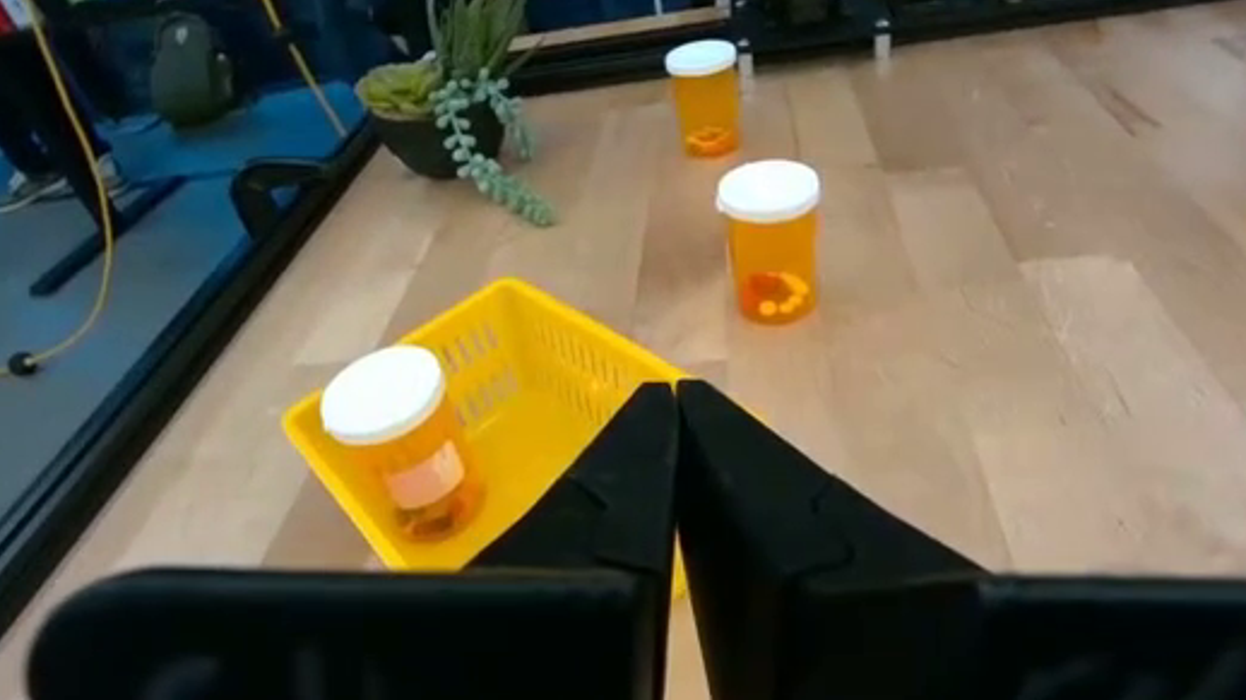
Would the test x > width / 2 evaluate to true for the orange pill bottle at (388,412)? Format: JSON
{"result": "no"}
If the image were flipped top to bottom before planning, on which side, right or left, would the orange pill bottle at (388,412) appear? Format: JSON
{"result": "left"}
